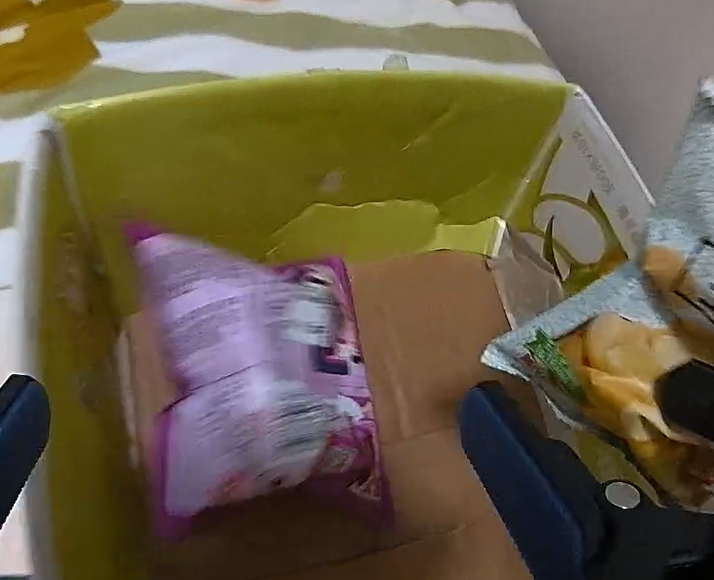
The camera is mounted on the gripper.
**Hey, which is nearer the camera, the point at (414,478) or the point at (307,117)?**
the point at (307,117)

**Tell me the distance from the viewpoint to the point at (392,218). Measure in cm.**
approximately 30.4 cm

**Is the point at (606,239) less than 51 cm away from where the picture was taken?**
yes

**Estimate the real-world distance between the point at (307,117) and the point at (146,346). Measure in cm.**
approximately 14.8 cm

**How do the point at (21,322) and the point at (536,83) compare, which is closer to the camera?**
the point at (21,322)

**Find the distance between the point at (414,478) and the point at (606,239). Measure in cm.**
approximately 16.2 cm

